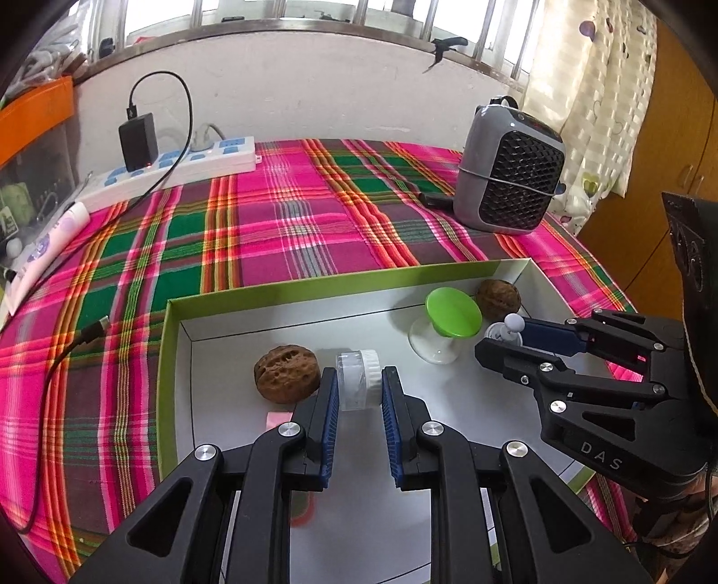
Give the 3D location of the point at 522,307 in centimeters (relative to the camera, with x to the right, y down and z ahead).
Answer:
(13.2, 0.1, 19.5)

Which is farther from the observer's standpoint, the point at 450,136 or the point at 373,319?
the point at 450,136

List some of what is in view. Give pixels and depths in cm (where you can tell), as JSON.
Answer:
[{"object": "clear jar", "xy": [357, 380]}, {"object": "walnut", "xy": [286, 373], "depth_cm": 11.2}]

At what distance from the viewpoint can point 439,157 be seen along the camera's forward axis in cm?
41.6

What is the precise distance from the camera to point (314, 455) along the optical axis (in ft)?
0.229

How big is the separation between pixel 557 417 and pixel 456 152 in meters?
0.534

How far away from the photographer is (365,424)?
125mm

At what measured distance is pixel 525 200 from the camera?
0.225m

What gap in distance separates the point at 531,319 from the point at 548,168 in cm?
16.9

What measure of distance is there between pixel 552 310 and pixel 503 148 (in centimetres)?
14.2

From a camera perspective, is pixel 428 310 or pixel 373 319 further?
pixel 373 319

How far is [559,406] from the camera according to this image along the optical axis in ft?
0.278

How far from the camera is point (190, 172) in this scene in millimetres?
246

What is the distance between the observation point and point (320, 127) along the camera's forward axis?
0.423 metres

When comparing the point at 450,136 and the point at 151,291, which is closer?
the point at 151,291

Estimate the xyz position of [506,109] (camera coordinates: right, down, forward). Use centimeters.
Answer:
(12.8, -17.0, 17.0)

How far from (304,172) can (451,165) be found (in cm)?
25.2

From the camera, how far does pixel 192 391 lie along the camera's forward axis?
118 millimetres
